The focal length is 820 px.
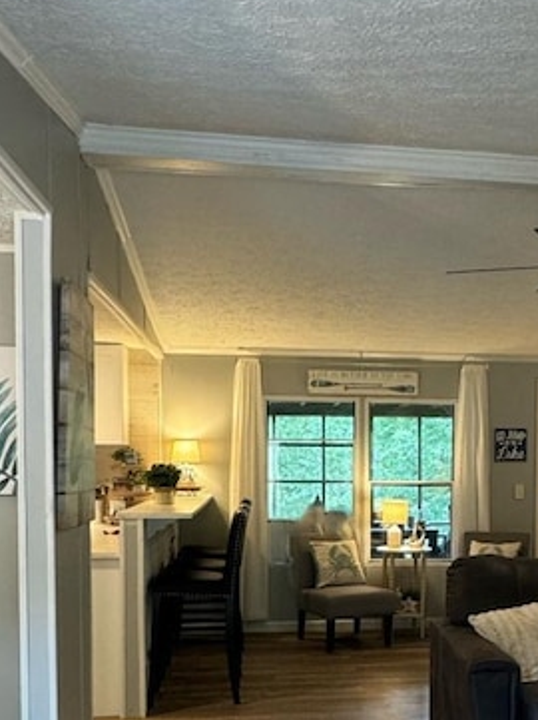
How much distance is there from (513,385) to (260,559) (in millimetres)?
2647

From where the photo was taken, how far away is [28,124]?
10.1 ft

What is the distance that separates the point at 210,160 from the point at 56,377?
1132 mm

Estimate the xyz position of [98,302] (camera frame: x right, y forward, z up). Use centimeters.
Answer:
(-85, 457, 26)

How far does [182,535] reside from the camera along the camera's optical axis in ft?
22.4

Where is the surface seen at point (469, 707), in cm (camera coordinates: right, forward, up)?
(79, 303, -138)

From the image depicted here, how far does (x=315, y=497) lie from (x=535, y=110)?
171 inches

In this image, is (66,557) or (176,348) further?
(176,348)

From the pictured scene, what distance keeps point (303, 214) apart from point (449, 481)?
3.30m

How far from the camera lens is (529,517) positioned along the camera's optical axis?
6.94 metres

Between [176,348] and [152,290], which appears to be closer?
[152,290]

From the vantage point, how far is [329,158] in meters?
3.68

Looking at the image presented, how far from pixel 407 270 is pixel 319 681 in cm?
268

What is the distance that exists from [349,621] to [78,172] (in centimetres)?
434

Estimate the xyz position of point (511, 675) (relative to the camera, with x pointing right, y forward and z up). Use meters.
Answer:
(0.94, 2.98, -1.23)

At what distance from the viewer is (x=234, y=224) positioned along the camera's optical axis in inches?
187

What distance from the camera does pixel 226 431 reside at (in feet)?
22.9

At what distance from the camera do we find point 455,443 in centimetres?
700

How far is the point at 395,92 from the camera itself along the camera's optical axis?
310 centimetres

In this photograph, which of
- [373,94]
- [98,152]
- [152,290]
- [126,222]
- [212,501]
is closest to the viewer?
[373,94]

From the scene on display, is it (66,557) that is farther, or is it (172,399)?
(172,399)

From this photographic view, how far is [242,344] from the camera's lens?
6.84m

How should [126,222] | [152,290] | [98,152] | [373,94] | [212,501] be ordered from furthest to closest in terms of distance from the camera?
[212,501]
[152,290]
[126,222]
[98,152]
[373,94]
